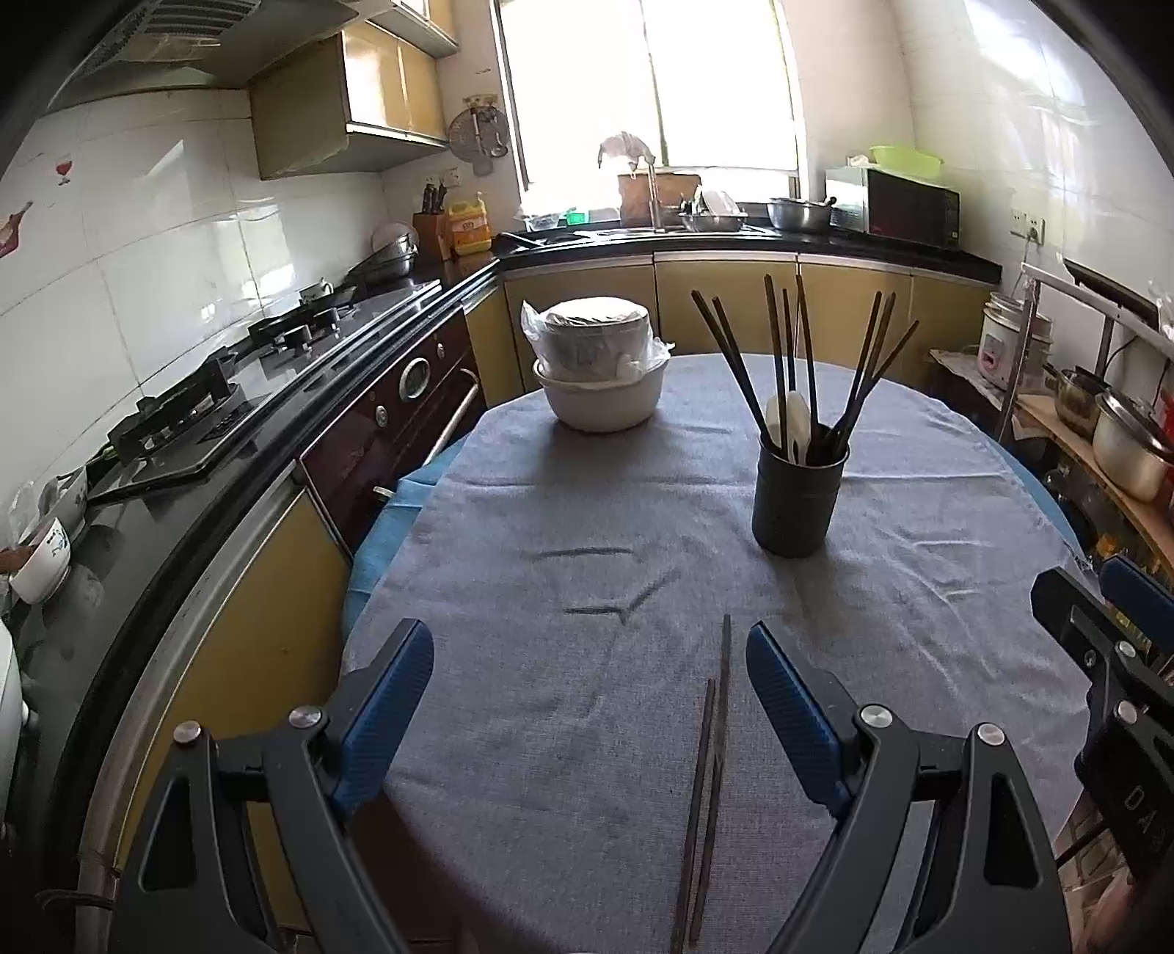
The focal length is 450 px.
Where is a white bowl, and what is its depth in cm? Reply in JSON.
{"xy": [601, 405], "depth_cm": 54.4}
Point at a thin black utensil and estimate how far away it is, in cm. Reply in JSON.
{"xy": [706, 717], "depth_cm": 27.8}
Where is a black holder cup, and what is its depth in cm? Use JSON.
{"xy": [792, 494], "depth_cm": 34.0}
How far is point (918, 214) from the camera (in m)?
0.981
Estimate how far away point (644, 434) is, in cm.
57.4
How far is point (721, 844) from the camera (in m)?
0.206
